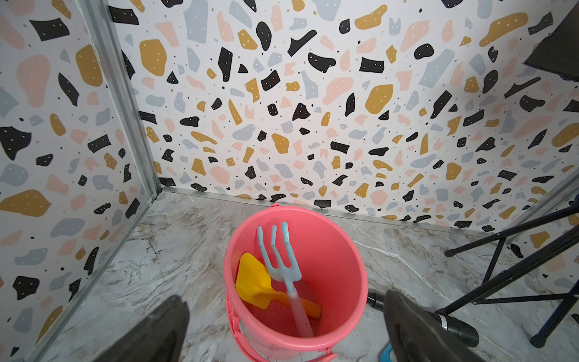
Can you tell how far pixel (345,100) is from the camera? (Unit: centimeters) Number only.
47.4

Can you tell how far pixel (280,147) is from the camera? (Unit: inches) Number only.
21.6

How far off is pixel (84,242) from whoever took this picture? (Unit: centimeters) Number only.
42.5

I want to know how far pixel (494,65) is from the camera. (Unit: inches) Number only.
16.7

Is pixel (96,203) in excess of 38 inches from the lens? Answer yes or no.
no

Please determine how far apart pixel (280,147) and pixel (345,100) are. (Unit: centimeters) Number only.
19.4

